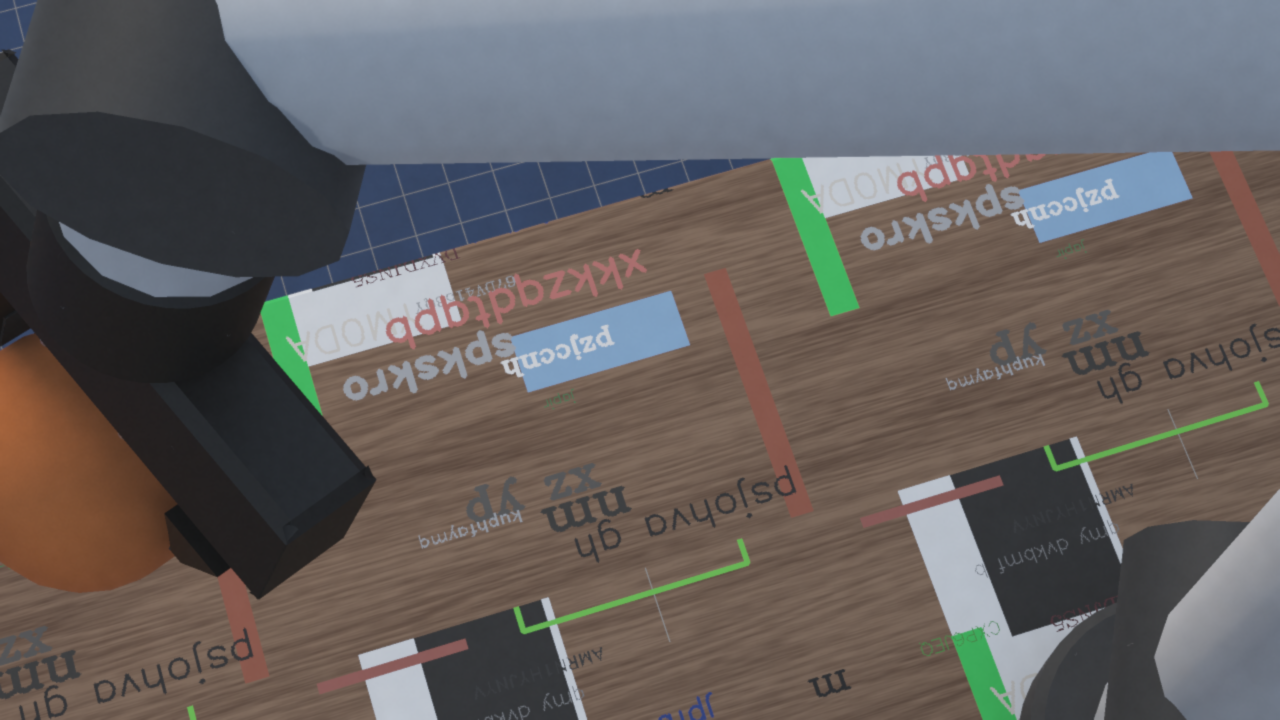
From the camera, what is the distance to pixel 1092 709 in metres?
0.774

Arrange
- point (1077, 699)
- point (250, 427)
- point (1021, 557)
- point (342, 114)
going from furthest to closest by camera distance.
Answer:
point (1021, 557) → point (1077, 699) → point (250, 427) → point (342, 114)

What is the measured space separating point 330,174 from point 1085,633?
40.3 cm

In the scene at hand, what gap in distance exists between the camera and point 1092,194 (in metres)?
0.883

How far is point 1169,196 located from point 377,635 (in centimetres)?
34.3

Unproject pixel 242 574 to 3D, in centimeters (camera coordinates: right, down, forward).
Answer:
(-10.6, 5.7, 61.3)

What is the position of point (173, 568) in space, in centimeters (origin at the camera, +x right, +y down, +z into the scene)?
(-16.7, 7.4, 82.3)

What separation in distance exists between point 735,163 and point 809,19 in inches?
52.48

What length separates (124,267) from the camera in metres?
0.535

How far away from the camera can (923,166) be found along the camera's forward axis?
886mm

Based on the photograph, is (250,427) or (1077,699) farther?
(1077,699)

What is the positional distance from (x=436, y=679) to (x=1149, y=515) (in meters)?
0.264

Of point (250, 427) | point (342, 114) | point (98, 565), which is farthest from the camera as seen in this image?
point (98, 565)

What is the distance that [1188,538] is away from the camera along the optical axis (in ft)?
2.280

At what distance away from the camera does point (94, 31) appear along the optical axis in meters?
0.458

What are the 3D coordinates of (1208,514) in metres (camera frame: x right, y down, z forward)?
(0.206, 0.056, 0.837)

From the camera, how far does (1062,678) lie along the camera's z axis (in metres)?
0.778

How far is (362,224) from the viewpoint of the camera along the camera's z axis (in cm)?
168.6

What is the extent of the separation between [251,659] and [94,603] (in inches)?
2.37

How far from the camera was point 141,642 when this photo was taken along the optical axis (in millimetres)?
813

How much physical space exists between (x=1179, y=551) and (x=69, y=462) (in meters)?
0.328

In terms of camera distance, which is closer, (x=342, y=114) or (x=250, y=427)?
(x=342, y=114)

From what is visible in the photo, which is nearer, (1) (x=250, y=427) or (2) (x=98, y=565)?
(1) (x=250, y=427)
